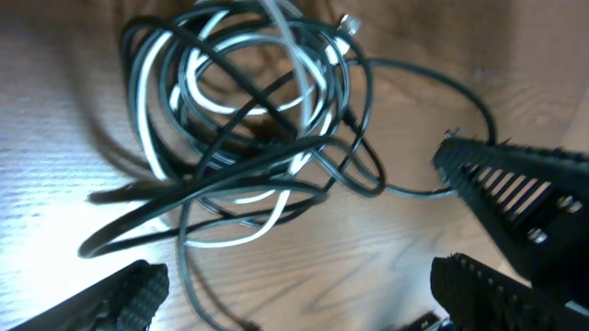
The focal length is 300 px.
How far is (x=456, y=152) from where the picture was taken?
16.6cm

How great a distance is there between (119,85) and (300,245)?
188 millimetres

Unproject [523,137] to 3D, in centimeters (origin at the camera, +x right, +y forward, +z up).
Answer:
(39.4, 51.6, 5.0)

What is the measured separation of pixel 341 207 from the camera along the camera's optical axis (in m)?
0.28

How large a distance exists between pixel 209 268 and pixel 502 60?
403 mm

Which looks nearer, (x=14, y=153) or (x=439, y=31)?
(x=14, y=153)

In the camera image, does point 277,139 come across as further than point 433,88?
No

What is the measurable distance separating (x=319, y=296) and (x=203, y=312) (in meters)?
0.14

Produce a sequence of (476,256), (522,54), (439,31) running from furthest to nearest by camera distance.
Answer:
(476,256) > (522,54) > (439,31)

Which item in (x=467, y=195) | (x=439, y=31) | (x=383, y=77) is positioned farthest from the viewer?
(x=439, y=31)

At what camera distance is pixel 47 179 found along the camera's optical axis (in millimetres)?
139

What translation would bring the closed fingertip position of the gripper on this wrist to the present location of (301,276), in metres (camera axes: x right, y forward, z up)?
(0.005, 0.190, -0.072)

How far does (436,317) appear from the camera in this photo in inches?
23.36

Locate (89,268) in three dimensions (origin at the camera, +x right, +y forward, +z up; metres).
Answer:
(-0.117, 0.166, -0.058)

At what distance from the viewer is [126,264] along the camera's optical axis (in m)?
0.18

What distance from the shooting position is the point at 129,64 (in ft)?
0.46

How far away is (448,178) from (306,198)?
111mm

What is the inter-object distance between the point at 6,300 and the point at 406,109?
1.013ft

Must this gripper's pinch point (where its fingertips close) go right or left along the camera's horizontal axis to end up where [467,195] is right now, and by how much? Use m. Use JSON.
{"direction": "right", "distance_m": 0.096}

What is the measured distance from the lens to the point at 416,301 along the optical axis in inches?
19.93

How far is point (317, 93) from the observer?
0.20 meters

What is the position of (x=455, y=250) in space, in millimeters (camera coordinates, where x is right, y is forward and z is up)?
(279, 525, -150)

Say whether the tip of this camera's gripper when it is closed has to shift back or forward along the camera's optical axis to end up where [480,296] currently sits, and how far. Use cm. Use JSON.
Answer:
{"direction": "back", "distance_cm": 1.8}

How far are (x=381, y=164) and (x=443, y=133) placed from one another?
0.11m

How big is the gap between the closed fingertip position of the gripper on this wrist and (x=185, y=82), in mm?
111

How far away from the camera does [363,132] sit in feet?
0.83

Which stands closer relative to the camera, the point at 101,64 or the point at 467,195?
the point at 101,64
